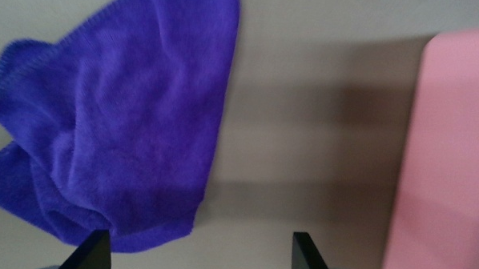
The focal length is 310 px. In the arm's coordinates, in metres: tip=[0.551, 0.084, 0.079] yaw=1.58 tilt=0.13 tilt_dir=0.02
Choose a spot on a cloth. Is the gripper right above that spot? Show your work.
Cloth: pixel (127, 125)
Spot straight below the gripper: (209, 181)
Offset right in the image ~ -0.054 m
Offset up in the image ~ 0.048 m
Image right, in the arm's axes = (cos(yaw), sin(yaw)) = (cos(1.58), sin(1.58)) = (-0.009, 1.000)
Image up, in the arm's axes = (-sin(yaw), cos(yaw)) = (-1.000, -0.009)
Move = offset right * image right + offset up * image up = -0.054 * (-0.009, 1.000) + 0.048 * (-1.000, -0.009) = (-0.048, -0.054) m
New position = tip + move = (0.551, 0.084) + (-0.048, -0.054) = (0.503, 0.030) m
Distance to move = sqrt((-0.048)**2 + (-0.054)**2) = 0.072 m
Lined up (within 0.02 m)? 0.072 >= 0.02, so no
